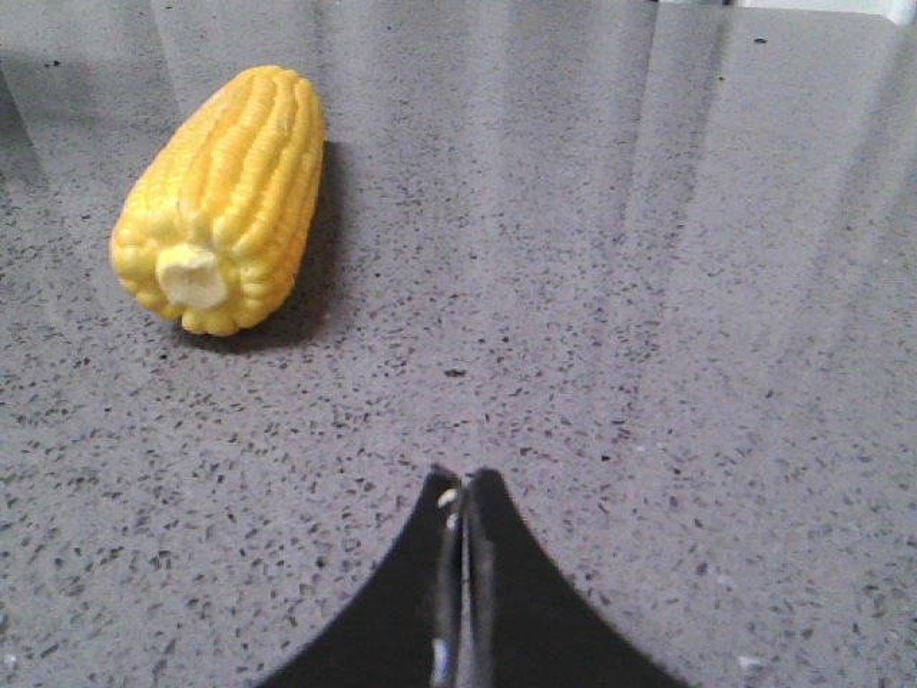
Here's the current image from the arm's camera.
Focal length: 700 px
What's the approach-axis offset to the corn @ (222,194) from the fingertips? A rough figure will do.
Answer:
10 cm
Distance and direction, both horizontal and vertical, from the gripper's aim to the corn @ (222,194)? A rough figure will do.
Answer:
Left 7 cm / up 4 cm
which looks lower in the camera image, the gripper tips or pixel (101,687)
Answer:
Pixel (101,687)
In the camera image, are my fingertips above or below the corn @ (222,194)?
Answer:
Below
